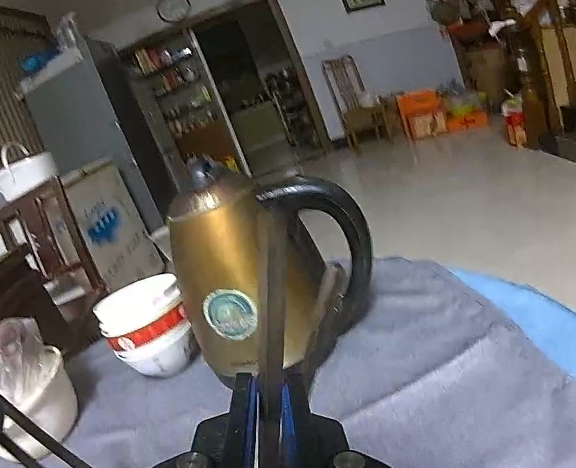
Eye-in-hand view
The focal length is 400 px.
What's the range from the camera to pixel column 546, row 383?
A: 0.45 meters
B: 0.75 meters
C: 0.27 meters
C
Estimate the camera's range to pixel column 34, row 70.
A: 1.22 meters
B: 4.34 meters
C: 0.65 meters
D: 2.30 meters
D
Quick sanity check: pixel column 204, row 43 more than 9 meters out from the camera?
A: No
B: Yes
A
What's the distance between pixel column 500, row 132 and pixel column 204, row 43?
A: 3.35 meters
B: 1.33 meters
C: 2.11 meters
A
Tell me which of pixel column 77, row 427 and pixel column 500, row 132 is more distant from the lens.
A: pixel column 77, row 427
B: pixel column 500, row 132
B
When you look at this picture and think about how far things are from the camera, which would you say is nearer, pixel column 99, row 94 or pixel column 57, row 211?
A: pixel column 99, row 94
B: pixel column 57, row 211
B
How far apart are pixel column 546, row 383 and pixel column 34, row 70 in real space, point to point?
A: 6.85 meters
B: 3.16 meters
B
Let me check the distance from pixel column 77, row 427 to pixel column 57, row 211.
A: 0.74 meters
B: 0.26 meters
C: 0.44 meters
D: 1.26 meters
D
